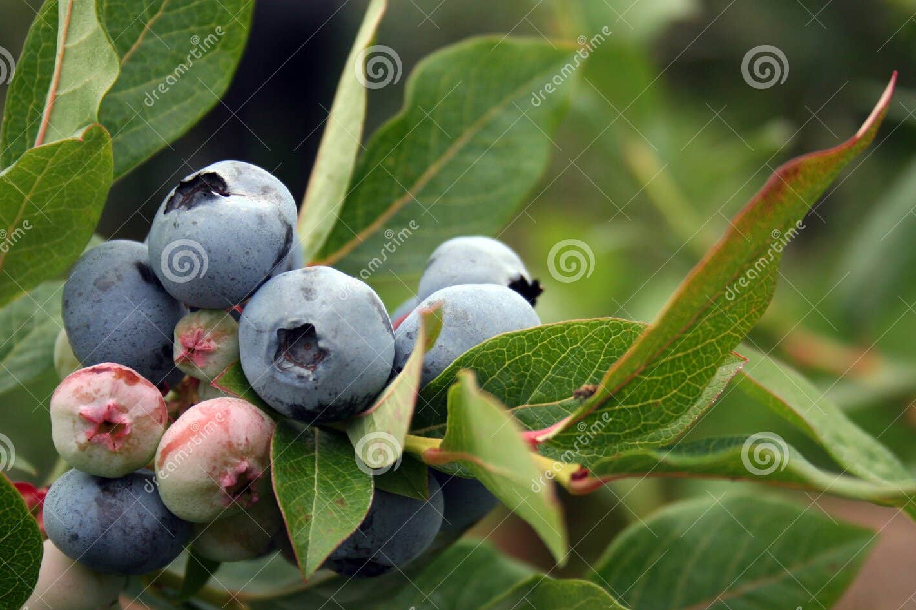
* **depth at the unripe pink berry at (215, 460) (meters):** 0.133
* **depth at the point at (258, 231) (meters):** 0.140
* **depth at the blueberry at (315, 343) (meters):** 0.135
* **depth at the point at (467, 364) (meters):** 0.136
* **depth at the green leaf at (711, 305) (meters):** 0.129
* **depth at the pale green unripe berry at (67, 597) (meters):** 0.147
